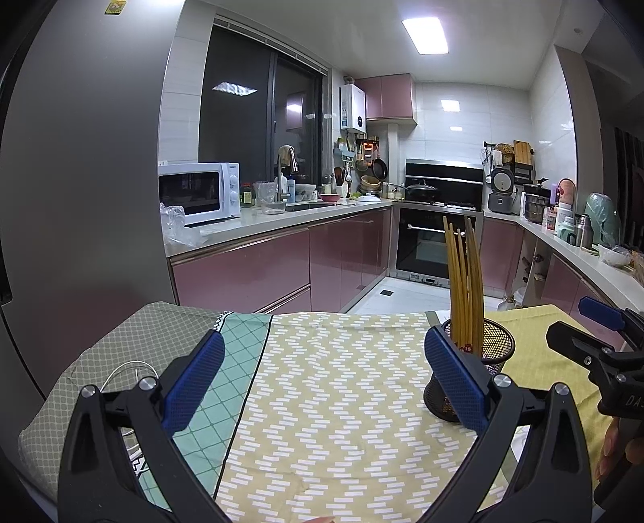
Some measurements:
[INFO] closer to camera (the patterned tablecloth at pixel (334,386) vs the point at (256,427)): The point at (256,427).
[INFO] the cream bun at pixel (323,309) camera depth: No cream bun visible.
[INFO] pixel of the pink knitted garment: Not in frame.
